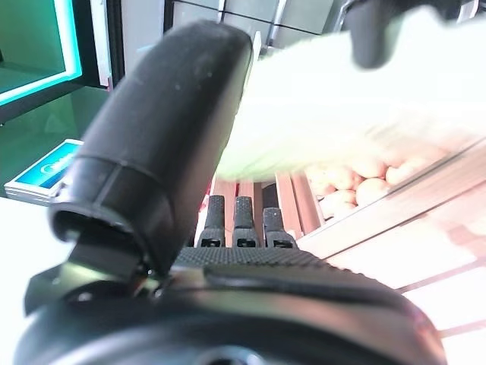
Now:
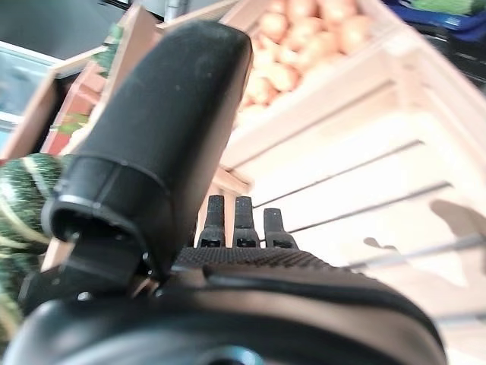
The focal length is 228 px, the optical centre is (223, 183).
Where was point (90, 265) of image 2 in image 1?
on the gripper
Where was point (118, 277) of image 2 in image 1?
on the gripper
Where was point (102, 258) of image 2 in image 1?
on the gripper
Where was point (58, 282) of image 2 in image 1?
on the gripper
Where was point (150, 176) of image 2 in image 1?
on the gripper
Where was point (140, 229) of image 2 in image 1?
on the gripper
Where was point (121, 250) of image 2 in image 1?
on the gripper
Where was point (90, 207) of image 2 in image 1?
on the gripper
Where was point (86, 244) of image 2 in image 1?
on the gripper
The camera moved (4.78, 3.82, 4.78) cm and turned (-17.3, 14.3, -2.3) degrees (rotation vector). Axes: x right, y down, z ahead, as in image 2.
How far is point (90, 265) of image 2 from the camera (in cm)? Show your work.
Match in image 1: it moves with the camera, so can't triangulate
Depth ≈ 5.2 cm
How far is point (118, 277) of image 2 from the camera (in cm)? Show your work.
Match in image 1: it moves with the camera, so can't triangulate
Depth ≈ 5.2 cm
